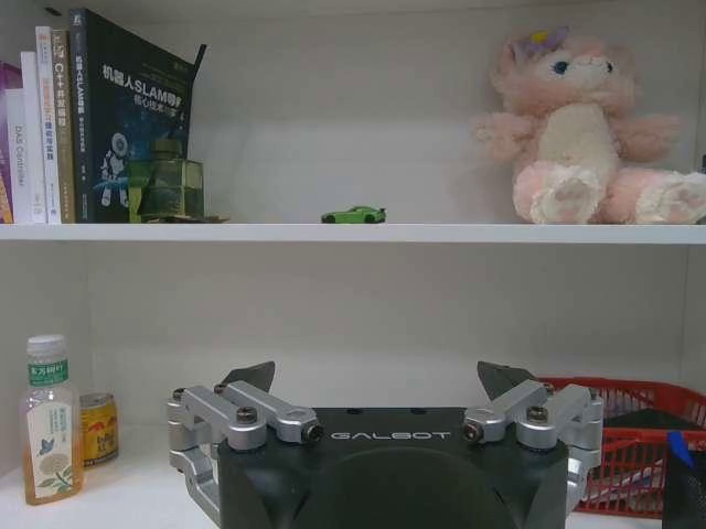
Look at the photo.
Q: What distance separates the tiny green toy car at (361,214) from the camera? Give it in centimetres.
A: Roughly 53.6 centimetres from the viewpoint.
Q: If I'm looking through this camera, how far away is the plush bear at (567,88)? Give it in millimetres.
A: Estimated at 534 millimetres.
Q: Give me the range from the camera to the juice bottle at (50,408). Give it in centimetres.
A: 52.8 centimetres from the camera.
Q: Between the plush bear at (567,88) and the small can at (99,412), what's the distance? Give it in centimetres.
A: Looks like 76.9 centimetres.
